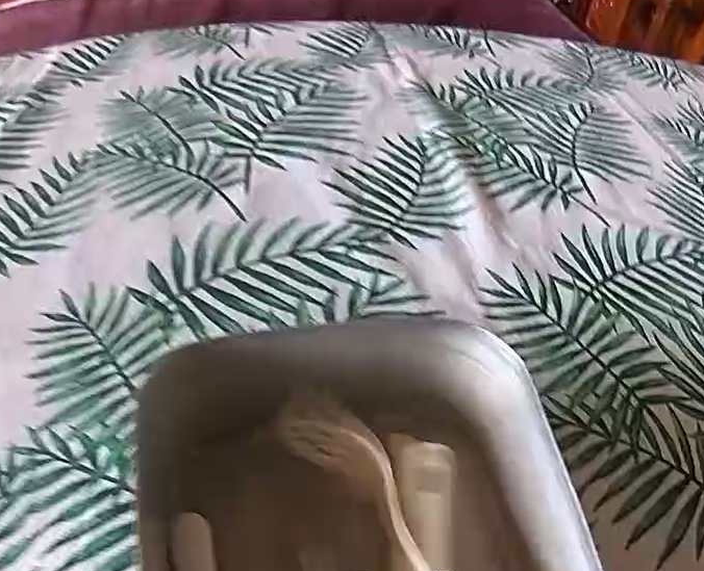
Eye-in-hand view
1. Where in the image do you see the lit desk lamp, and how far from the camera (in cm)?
I can't answer that: there isn't a lit desk lamp in the photo.
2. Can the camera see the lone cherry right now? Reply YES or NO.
NO
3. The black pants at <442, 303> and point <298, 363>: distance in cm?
The camera can't see the black pants from here.
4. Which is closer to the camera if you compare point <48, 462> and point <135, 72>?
point <48, 462>
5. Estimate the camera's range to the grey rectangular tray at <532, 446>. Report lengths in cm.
~18.9 cm
